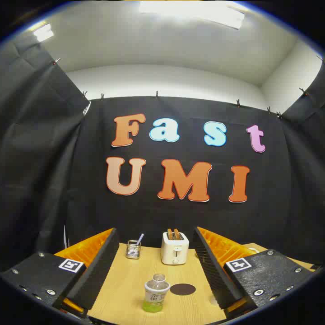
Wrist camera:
Going by depth from the camera, is the white toaster @ (x=174, y=248) the nearer one relative to pixel (x=201, y=171)? Return a boolean.
true
Estimate the distance between the camera and pixel (x=65, y=129).
94.6 centimetres
How far is pixel (x=66, y=210) to the white toaster @ (x=174, y=248)?
80.9 centimetres
Tell me the distance from the viewpoint to pixel (x=66, y=210).
85.0 centimetres
